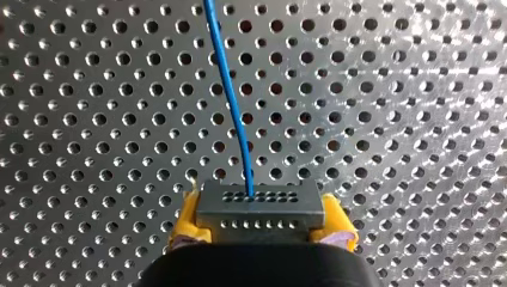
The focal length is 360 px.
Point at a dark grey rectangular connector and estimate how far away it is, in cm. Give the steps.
Pixel: (275, 217)
Edges: (197, 211), (323, 211)
Apparent size = 323 - 197 = 126 px
Physical size ≈ 4.0 cm
Depth = focal length × physical size / apparent size = 360 × 4.0 / 126 = 11.4 cm
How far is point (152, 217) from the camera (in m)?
0.27
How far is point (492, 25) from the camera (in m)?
0.23
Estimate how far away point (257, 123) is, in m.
0.25
